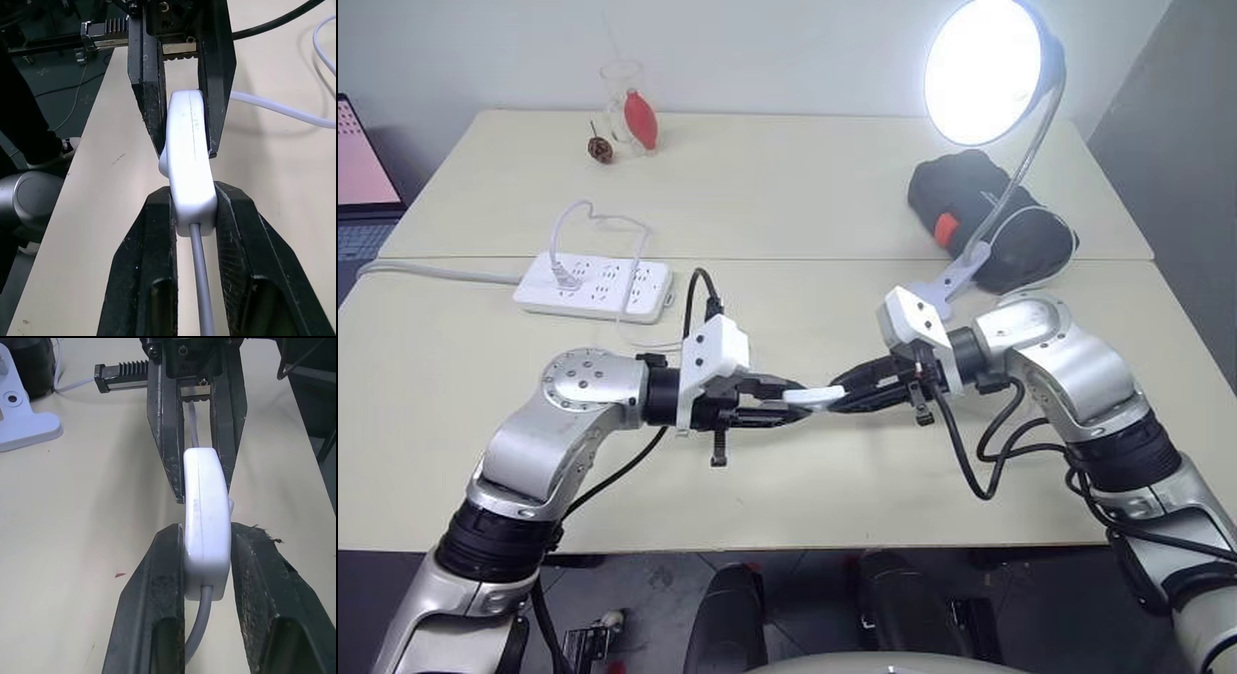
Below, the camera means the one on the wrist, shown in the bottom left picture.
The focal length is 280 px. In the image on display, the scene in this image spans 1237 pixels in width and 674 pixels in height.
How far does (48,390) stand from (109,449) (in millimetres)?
149

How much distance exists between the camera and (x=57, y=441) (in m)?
0.29

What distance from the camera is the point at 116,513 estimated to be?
223 mm

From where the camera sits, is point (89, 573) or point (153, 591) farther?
point (89, 573)

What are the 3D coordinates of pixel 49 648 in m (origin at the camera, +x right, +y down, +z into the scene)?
(-0.068, 0.083, 0.161)

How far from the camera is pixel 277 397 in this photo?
0.34m

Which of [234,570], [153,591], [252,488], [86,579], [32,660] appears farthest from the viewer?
[252,488]

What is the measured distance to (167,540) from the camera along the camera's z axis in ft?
0.26

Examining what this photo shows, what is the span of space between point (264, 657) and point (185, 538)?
0.120 feet

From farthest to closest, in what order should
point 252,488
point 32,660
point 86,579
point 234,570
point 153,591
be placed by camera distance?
1. point 252,488
2. point 86,579
3. point 32,660
4. point 234,570
5. point 153,591

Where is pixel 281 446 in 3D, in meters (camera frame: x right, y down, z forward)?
(0.117, -0.062, 0.277)

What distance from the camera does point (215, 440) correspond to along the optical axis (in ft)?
0.39

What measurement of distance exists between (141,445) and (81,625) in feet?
0.58

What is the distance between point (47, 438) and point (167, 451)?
0.22 metres

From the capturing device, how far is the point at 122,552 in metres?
0.20

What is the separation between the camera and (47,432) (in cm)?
29.0

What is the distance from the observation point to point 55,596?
181mm

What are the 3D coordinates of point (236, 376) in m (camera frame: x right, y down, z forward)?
(0.033, -0.062, 0.129)

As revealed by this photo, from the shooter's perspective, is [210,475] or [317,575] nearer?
[210,475]

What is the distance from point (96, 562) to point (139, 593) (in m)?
0.14

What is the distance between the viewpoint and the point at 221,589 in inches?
3.16

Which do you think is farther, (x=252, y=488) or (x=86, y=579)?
(x=252, y=488)

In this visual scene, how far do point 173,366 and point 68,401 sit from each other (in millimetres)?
254
